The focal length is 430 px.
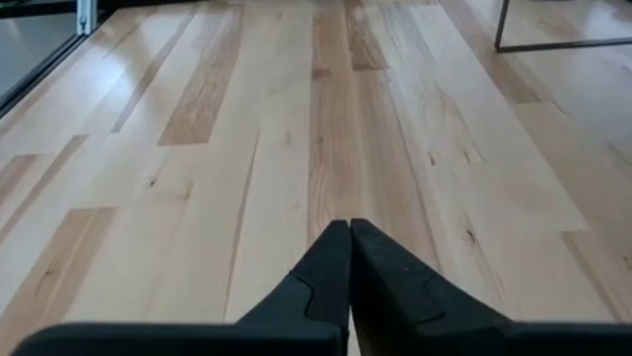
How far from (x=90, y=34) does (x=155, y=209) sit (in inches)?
16.68

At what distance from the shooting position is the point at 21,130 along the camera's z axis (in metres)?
0.406

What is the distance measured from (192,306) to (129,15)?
1.864 ft

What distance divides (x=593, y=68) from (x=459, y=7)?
0.210 m

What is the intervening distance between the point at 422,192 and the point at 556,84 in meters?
0.203

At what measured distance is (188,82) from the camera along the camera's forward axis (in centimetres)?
45.8

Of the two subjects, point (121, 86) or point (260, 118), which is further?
point (121, 86)

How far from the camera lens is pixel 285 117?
38.7 centimetres

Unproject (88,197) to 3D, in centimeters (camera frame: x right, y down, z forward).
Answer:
(-17.1, 1.5, 32.0)

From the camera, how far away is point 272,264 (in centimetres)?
26.0

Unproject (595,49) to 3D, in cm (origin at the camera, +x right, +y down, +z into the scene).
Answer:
(29.5, -13.6, 44.5)

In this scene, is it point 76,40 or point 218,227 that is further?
point 76,40

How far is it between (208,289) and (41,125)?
0.284m

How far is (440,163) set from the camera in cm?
32.1

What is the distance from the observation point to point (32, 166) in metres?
0.358

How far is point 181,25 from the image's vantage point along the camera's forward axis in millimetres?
596

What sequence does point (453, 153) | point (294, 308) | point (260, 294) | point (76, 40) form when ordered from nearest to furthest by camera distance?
1. point (294, 308)
2. point (260, 294)
3. point (453, 153)
4. point (76, 40)

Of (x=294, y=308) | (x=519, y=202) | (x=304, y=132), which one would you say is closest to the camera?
(x=294, y=308)

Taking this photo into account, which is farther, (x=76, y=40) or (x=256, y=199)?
(x=76, y=40)

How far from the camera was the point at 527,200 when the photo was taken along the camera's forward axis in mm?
286

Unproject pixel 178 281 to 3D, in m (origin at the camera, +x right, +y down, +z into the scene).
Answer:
(-0.082, 0.062, 0.256)

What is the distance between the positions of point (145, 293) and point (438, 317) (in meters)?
0.228

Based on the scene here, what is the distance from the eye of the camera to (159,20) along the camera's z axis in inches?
24.57
